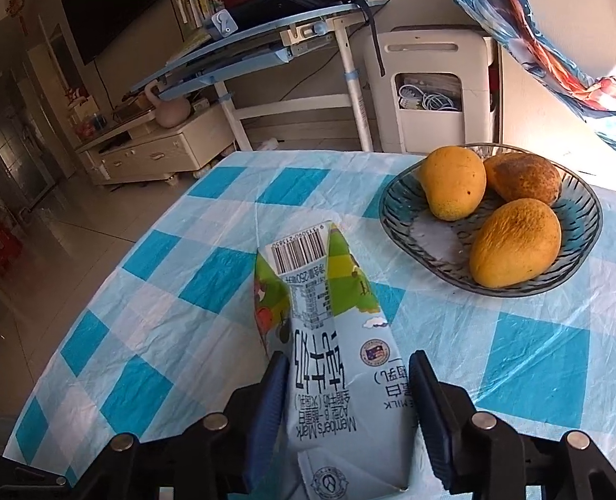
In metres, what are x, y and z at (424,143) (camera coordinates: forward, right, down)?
(0.928, 0.353, -0.340)

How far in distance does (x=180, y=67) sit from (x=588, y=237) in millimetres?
1214

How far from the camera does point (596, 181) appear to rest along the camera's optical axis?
2.127ft

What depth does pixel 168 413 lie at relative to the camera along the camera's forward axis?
0.171 metres

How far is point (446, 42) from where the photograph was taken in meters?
0.675

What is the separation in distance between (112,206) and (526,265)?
7.357 ft

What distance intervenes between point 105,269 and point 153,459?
1544 mm

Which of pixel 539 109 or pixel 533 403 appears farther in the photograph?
pixel 539 109

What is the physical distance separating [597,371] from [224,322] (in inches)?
8.86

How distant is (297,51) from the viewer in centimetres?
73.0

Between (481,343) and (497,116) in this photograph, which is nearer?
(481,343)

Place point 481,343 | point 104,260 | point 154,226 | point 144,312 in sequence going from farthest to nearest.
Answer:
point 104,260, point 154,226, point 144,312, point 481,343

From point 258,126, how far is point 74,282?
1247 mm

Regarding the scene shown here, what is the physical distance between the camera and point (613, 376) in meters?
0.097

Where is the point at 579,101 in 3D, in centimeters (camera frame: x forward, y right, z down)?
(51.0, 62.5, -38.5)

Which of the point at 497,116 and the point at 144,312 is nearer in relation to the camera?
the point at 144,312

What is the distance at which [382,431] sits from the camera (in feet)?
0.272

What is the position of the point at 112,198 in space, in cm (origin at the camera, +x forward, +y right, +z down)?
(197.6, -138.7, -39.1)

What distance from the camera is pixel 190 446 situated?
0.063m

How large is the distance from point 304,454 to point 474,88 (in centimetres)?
92.8

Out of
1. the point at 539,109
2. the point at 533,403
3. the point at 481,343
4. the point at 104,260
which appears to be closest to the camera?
the point at 533,403

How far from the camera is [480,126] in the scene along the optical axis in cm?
78.9

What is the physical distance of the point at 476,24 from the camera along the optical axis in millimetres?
736
